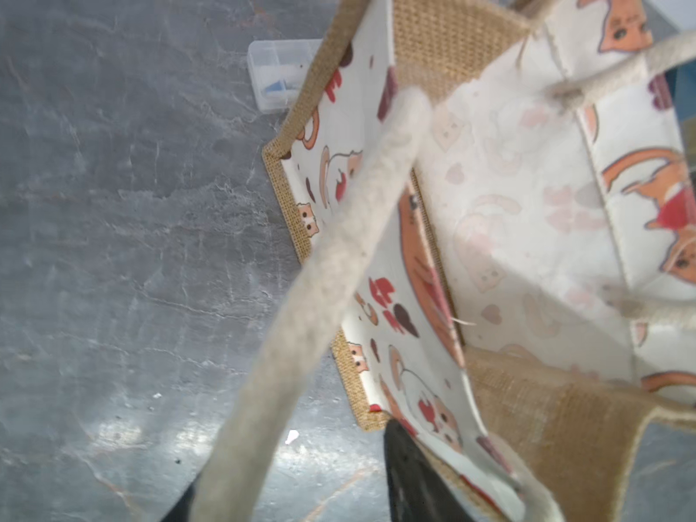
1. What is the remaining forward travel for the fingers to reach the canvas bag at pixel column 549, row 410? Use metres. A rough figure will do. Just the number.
0.03
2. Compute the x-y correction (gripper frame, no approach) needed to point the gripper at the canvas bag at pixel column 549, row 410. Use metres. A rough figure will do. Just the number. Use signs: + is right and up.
[0.11, -0.03]
